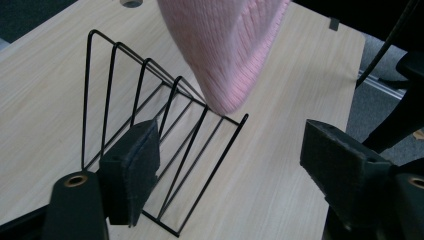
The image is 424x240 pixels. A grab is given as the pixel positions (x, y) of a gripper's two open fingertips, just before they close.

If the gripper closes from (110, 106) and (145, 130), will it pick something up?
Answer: No

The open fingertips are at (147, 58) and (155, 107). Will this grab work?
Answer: Yes

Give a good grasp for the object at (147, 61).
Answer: [[139, 74], [161, 91]]

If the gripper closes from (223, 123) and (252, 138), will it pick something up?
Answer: Yes

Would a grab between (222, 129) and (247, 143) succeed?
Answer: Yes

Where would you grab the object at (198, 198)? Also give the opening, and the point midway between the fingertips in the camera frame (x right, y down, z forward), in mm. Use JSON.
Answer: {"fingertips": [[221, 138], [239, 150]], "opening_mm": 31, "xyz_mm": [25, 34, 307]}

